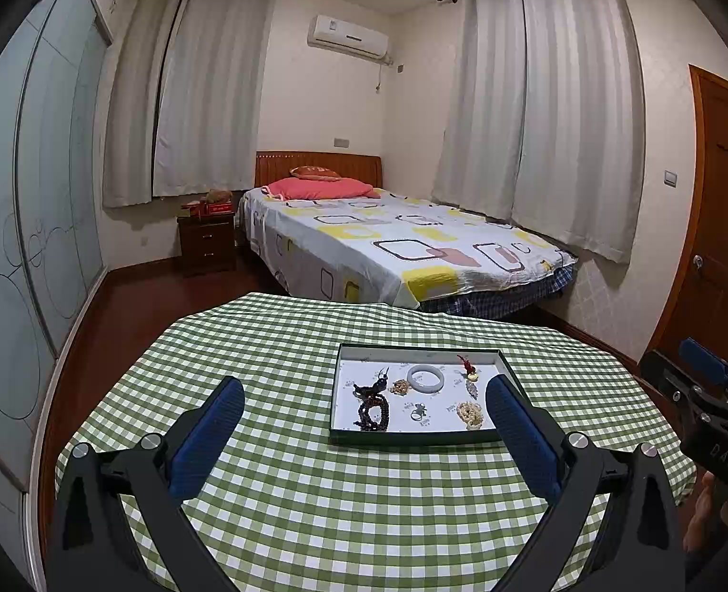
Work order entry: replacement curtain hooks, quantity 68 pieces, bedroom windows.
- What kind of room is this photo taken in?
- It is taken in a bedroom.
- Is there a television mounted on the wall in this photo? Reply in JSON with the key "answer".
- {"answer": "no"}
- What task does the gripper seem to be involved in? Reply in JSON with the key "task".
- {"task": "handling or sorting small pieces of jewelry"}
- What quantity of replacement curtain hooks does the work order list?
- The work order lists 68 pieces.
- Check the photo: how much farther is pixel (174,130) than the tablecloth at (367,504)? A rough figure will do.
- 1.4 m.
